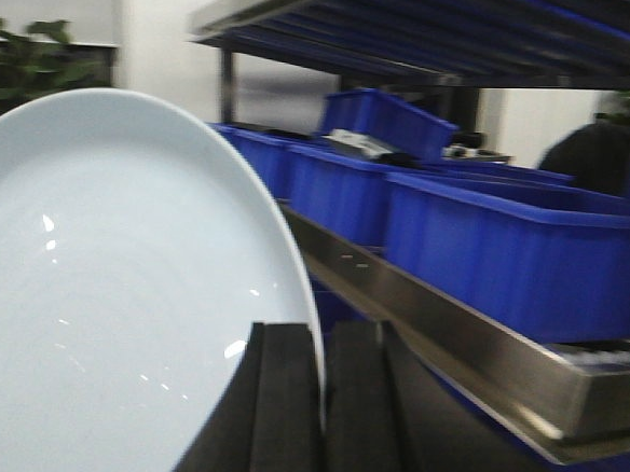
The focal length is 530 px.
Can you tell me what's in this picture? A glossy white plate-like object is held up close by a dark gripper, with blue bins on metal shelving blurred behind it.
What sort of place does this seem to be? It looks like an indoor work area with metal shelving and storage bins.
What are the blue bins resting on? A metal shelf
i need the depth for pixel (x=231, y=321)
I need it in centimeters. 17
